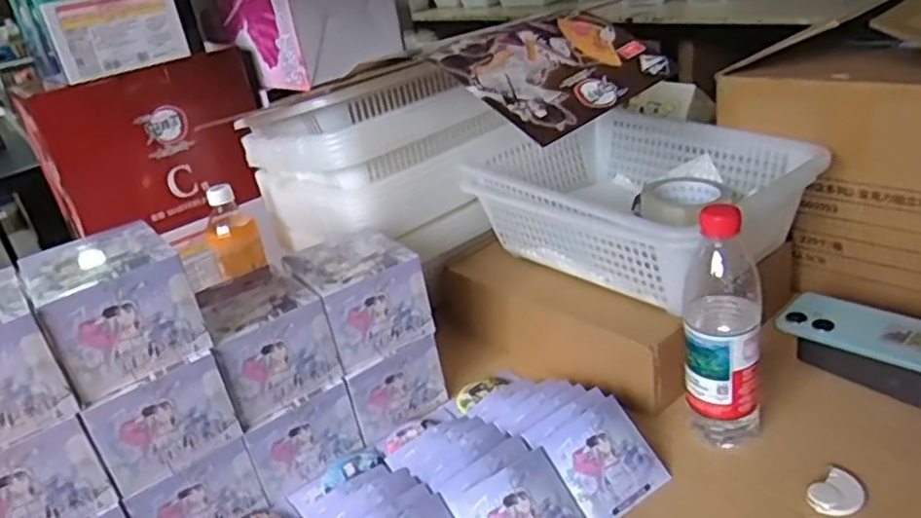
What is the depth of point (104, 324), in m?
0.537
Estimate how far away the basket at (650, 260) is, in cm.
81.8
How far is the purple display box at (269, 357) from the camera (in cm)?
67.4
